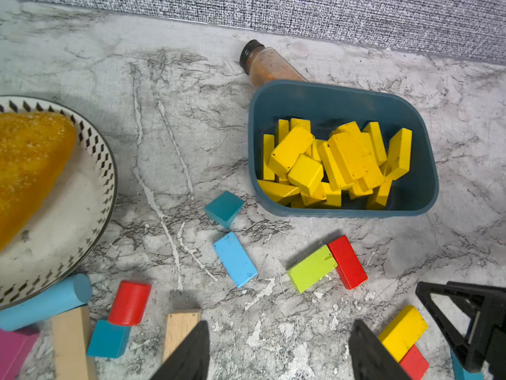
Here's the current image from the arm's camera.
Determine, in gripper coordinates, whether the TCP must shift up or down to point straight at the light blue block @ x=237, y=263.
Down.
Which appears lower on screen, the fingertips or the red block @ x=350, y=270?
The fingertips.
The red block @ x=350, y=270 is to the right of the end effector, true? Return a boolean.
True
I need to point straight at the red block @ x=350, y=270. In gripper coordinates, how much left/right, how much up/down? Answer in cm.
Right: 9.3 centimetres, down: 10.7 centimetres.
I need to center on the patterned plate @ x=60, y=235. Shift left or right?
Left.
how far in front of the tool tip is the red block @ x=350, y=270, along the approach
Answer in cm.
Around 15.2 centimetres.
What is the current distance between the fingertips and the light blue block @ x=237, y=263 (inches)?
Around 6.6 inches.
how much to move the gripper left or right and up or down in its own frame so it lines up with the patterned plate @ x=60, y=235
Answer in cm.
Left: 22.8 centimetres, down: 4.6 centimetres.
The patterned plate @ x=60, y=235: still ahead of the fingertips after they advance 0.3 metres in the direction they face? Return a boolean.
False
